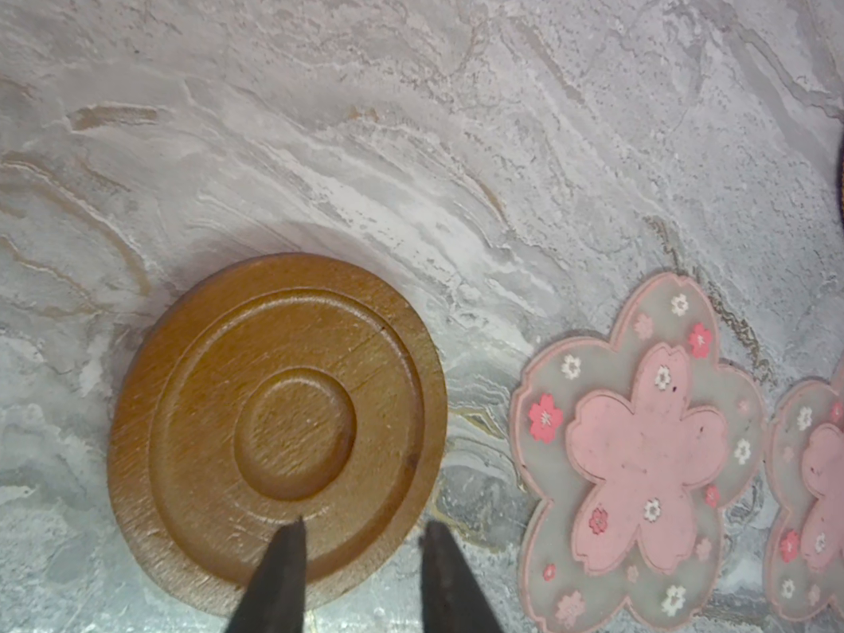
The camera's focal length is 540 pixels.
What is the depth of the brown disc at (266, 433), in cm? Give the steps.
True size ~ 10.8 cm
Opposite edges: (111, 446), (446, 418)
Apparent size = sqrt((446 - 111)**2 + (446 - 418)**2) = 336 px
Distance from the camera = focal length * true size / apparent size = 540 * 10.8 / 336 = 17.4 cm
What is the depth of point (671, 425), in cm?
24.6
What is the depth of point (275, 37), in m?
0.175
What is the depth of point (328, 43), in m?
0.182
